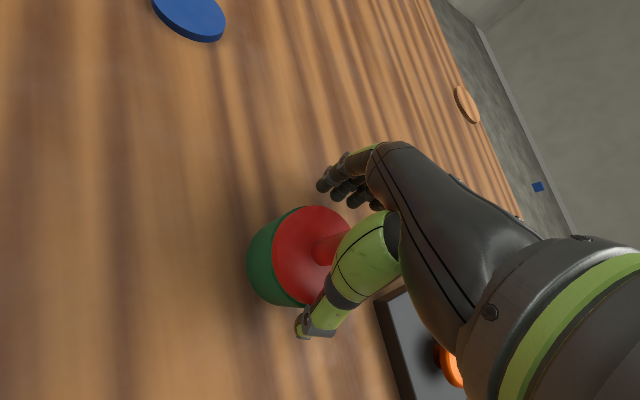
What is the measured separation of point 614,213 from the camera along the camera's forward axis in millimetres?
4316

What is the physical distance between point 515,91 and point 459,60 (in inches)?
101.08

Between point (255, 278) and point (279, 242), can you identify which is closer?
point (279, 242)

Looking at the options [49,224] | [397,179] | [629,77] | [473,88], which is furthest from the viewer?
[629,77]

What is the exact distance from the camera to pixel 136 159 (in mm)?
163

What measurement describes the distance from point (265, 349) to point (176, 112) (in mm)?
191

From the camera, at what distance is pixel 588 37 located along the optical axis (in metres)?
4.362

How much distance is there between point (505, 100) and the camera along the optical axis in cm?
471.2

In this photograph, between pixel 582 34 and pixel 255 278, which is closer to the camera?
pixel 255 278

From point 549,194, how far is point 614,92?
6.662 ft

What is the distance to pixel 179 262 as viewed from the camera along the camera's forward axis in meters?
0.159

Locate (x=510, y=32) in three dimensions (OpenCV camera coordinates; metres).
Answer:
(4.144, -3.643, 5.220)

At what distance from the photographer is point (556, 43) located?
4688 mm

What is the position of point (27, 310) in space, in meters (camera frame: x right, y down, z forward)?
(-0.144, 0.054, 0.118)

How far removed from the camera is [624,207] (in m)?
4.221

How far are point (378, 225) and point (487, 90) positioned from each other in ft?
17.517

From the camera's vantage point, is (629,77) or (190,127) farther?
(629,77)

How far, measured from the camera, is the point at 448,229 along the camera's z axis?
7.5 cm

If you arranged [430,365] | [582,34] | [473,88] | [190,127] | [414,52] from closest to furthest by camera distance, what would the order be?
1. [190,127]
2. [430,365]
3. [414,52]
4. [473,88]
5. [582,34]

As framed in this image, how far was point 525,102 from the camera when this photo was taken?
202.10 inches

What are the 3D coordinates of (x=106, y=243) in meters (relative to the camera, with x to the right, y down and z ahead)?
(-0.126, 0.026, 0.142)

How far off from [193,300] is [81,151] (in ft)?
0.380

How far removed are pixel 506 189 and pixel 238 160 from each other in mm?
625
